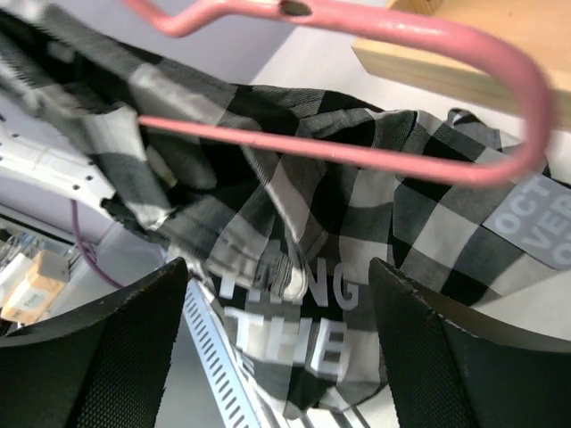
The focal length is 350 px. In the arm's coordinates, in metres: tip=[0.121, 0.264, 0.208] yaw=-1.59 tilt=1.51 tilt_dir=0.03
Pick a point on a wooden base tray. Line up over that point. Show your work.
Wooden base tray: pixel (536, 26)
Spot straight below the gripper: (425, 357)
Error right in the image ≈ 0.185 m
Error up in the image ≈ 0.294 m
Image right, in the arm's axes = (cos(yaw), sin(yaw)) = (cos(-1.59), sin(-1.59)) = (-0.019, -1.000)
Image up, in the arm's axes = (-sin(yaw), cos(yaw)) = (1.000, -0.019)
Move = error right × image right + error up × image up = 0.185 × (-0.019, -1.000) + 0.294 × (1.000, -0.019) = (0.290, -0.191) m
Target = tip + move = (0.121, 0.264) + (0.290, -0.191) = (0.411, 0.073) m
Length of the move = √(0.290² + (-0.191)²) = 0.347 m
Lined up before moving (within 0.02 m)? 0.347 ≥ 0.02, so no
